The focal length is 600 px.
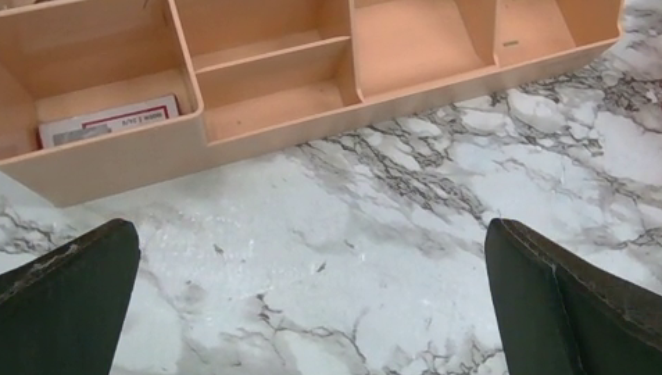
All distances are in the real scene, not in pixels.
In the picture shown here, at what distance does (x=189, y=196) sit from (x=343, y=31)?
0.391ft

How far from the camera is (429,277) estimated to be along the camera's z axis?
0.332 m

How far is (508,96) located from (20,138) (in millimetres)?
268

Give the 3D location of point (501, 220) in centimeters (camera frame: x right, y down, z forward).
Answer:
(4.1, 0.8, 14.4)

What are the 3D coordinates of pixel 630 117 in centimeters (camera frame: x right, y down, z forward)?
(19.0, -4.4, 37.4)

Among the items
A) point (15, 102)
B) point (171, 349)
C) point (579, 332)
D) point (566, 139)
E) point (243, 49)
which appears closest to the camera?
point (579, 332)

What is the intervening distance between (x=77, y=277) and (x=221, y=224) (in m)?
0.208

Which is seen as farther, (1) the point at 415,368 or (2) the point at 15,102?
(1) the point at 415,368

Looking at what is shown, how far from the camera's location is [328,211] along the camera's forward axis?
1.090 feet

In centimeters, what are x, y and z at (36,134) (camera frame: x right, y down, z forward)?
(-14.9, -2.7, 30.5)

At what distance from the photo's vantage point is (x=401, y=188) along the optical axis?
13.44 inches

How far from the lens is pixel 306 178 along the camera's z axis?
335mm

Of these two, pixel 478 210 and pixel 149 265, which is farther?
pixel 478 210

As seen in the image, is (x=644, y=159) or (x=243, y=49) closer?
(x=243, y=49)

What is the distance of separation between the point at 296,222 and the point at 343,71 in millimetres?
85

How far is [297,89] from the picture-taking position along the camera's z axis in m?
0.333

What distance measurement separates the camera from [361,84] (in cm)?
32.2

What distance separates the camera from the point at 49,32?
0.863ft

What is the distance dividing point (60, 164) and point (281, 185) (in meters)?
0.118

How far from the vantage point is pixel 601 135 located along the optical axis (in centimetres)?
36.8

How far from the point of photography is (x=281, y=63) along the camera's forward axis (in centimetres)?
29.3

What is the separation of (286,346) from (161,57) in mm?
164

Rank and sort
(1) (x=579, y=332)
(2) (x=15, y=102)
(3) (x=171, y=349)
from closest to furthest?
(1) (x=579, y=332) → (2) (x=15, y=102) → (3) (x=171, y=349)
